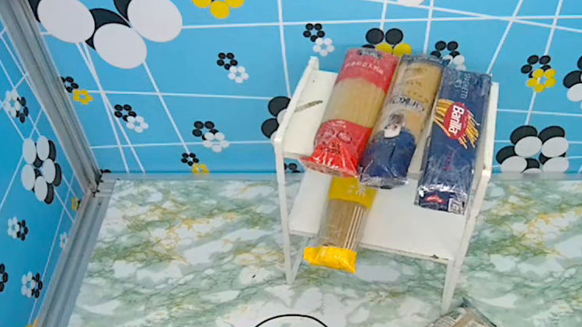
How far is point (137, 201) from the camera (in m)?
1.189
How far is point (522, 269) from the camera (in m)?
1.074
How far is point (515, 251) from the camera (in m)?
1.103
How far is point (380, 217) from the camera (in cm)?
94.7
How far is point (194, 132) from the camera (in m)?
1.188
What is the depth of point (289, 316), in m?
0.754
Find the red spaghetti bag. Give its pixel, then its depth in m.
(339, 145), 0.741 m
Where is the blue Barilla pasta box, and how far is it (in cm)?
(459, 111), 78.9 cm
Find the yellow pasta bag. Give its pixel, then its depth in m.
(351, 203), 0.925 m
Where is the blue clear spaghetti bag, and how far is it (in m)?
(406, 109), 0.808 m
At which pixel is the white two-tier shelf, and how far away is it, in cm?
(389, 227), 92.4 cm
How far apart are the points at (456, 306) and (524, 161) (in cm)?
42.4
